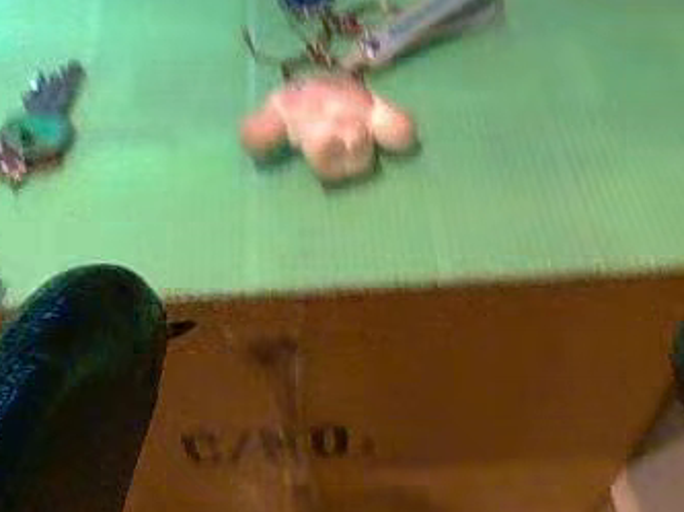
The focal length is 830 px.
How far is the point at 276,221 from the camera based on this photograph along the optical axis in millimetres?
262

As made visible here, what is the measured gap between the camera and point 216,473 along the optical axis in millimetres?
583

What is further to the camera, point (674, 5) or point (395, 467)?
point (395, 467)

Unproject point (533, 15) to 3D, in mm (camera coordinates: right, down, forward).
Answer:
(75, -96, 326)

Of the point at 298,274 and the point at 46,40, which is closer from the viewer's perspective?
the point at 298,274

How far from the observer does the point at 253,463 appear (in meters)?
0.568

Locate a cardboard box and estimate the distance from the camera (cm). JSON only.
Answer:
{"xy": [385, 420], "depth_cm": 52.6}

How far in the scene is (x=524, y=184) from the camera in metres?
0.269

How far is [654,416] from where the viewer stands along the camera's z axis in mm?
584

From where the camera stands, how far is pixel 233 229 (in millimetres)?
261

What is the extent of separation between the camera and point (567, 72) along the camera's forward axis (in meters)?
0.303

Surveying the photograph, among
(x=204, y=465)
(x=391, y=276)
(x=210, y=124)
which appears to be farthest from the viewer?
(x=204, y=465)

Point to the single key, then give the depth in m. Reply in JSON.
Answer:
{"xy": [31, 132], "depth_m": 0.287}

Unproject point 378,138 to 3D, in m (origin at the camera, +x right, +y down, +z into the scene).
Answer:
(0.011, -0.038, 0.267)

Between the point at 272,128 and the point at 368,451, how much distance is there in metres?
0.353

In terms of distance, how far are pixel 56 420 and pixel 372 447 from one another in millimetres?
503

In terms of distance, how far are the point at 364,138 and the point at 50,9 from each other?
164 millimetres

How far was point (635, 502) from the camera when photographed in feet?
2.260

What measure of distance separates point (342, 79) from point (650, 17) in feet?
0.461
